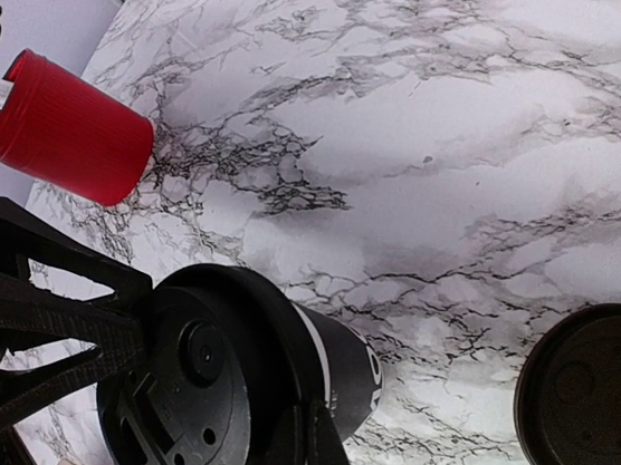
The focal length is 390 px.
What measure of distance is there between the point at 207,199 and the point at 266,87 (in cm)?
10.3

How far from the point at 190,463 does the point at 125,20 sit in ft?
2.149

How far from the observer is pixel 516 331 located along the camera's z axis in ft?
0.558

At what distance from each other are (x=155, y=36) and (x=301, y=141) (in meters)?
0.325

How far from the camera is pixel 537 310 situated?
6.61 inches

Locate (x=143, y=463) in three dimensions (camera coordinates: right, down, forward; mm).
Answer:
(-57, 81, 109)

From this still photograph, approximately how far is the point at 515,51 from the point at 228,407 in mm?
253

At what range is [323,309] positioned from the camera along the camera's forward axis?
0.223 m

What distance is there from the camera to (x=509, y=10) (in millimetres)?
216

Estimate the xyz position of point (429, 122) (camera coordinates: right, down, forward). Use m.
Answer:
(0.074, -0.068, 0.224)

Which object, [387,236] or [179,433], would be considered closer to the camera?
[179,433]

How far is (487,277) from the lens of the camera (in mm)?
185

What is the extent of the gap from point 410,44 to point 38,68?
296mm

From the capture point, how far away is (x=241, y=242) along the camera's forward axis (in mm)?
266

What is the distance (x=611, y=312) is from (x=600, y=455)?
2.47 inches

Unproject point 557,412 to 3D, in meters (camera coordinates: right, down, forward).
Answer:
(0.103, 0.074, 0.125)

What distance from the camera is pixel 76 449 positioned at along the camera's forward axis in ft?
0.975

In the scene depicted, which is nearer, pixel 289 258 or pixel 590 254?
pixel 590 254

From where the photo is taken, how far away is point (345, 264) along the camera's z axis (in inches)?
8.85

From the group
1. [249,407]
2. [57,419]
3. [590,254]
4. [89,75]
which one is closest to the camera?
[249,407]

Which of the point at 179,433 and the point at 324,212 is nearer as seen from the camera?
the point at 179,433

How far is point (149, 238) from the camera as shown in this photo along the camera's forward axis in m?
0.316

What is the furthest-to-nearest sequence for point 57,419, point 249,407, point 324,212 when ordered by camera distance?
point 57,419 → point 324,212 → point 249,407
